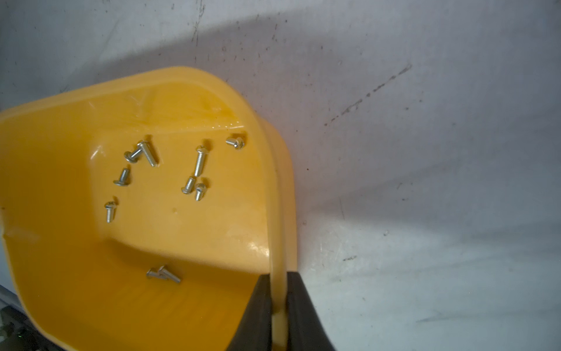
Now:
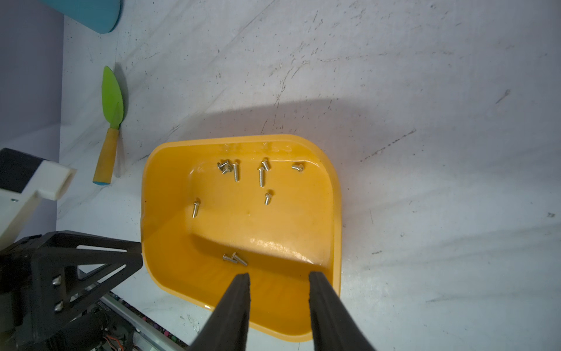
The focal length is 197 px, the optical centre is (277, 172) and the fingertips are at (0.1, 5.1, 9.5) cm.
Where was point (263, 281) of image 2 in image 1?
[199, 306]
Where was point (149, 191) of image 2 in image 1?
[6, 191]
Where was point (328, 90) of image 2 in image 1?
[271, 7]
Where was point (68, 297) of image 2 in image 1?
out of view
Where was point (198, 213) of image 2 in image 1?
[116, 216]
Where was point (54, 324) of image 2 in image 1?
out of view
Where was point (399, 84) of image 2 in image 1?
out of view
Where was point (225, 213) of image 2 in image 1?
[147, 212]
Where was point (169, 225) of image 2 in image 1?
[67, 236]
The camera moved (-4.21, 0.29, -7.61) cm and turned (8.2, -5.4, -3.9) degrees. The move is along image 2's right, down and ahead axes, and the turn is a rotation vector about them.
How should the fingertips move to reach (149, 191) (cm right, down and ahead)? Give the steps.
Match in image 1: (6, 191)
Lens distortion: small
Without the rotation = (6, 191) rotated by (-8.2, 5.4, 3.9) degrees = (48, 200)
Disparity in x = 48 − 149 = -101 px
Pixels from centre = 48 − 277 = -229 px
Depth = (focal length × move right − pixels from centre × move ahead) ÷ disparity = (197 × (-4.21) − (-229) × (-7.61)) ÷ (-101) = (-829.37 − 1742.69) ÷ (-101) = -2572.06 ÷ (-101) = 25.5 cm
Right of the camera ≈ -16.6 cm
Down from the camera ≈ 2.2 cm
From the fingertips = (right, down, depth) − fingertips = (-16.6, 2.2, 25.5) − (0.1, 5.1, 9.5) = (-16.7, -2.9, 16.0) cm
Between the fingers? no
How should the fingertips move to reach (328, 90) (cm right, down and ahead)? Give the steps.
Match in image 1: (271, 7)
Lens distortion: small
Without the rotation = (271, 7) rotated by (-8.2, 5.4, 3.9) degrees = (299, 50)
Disparity in y = 50 − 90 = -40 px
Pixels from centre = 50 − 172 = -122 px
Depth = (focal length × move down − pixels from centre × move ahead) ÷ disparity = (197 × 0.29 − (-122) × (-7.61)) ÷ (-40) = (57.13 − 928.42) ÷ (-40) = -871.29 ÷ (-40) = 21.8 cm
Right of the camera ≈ 5.7 cm
Down from the camera ≈ -8.4 cm
From the fingertips = (right, down, depth) − fingertips = (5.7, -8.4, 21.8) − (0.1, 5.1, 9.5) = (5.6, -13.5, 12.3) cm
Between the fingers? no
